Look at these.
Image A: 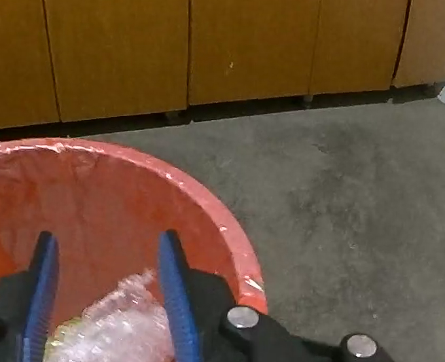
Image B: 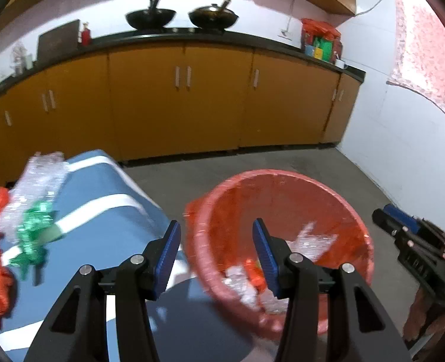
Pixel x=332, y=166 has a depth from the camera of 133.7 centimeters.
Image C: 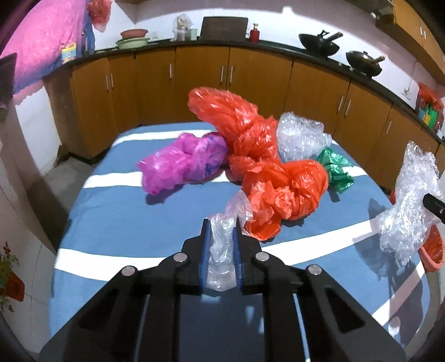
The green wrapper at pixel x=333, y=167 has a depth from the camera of 23.5 centimeters.
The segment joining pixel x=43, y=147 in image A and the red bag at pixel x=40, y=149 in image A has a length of 0.3 centimeters.
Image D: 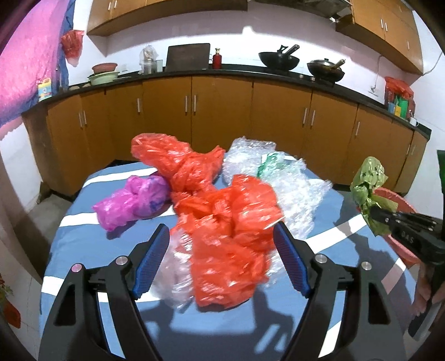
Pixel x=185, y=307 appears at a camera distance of 13.8 centimeters.
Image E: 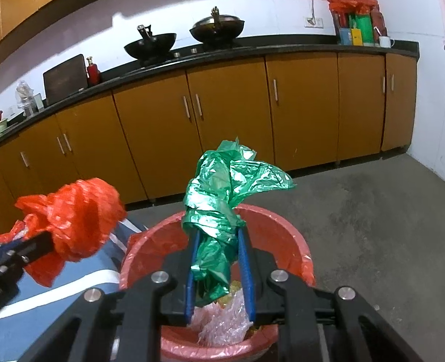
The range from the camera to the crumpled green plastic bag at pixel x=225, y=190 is 13.5 centimeters.
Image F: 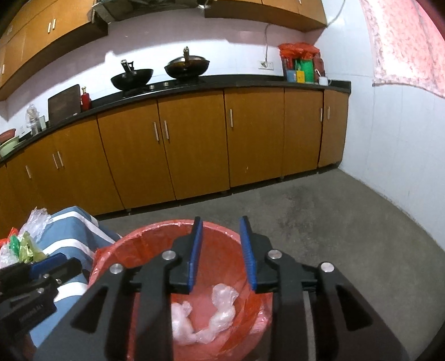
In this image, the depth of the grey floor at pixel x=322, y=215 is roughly 97.4 centimeters.
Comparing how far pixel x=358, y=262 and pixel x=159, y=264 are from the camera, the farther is pixel x=358, y=262.
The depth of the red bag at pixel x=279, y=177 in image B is 33.1 centimeters.
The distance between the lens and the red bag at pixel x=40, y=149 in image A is 29.1 centimeters.
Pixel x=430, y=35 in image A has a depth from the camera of 132.2 centimeters.
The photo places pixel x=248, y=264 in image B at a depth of 39.0 centimeters.
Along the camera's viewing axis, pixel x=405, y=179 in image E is 107.1 centimeters out.
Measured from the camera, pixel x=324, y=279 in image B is 6.4 centimeters away.
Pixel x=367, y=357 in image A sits 8.1 centimeters from the camera.
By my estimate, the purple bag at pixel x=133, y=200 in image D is 22.2 centimeters from the camera.
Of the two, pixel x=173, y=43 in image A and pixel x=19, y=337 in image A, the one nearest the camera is pixel x=19, y=337 in image A.
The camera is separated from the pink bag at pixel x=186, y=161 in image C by 20.7 centimeters.
